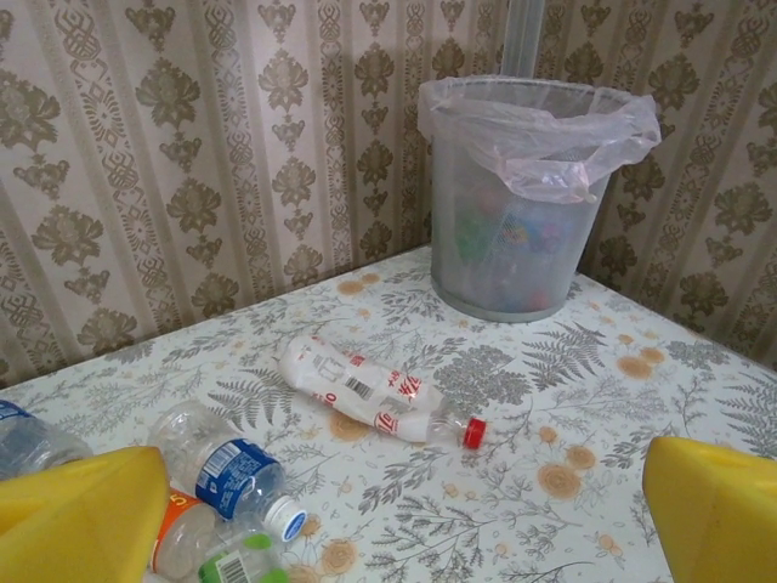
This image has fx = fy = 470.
### If a cursor moved straight across the picture from right to left, would it pass the white bottle located at (x=222, y=468) before the red cap located at (x=474, y=436)?
(A) yes (B) no
(B) no

### Would you agree or disagree with calling it a mistake to say the red cap located at (x=474, y=436) is right of the gripper from the camera's view?
(A) agree (B) disagree
(B) disagree

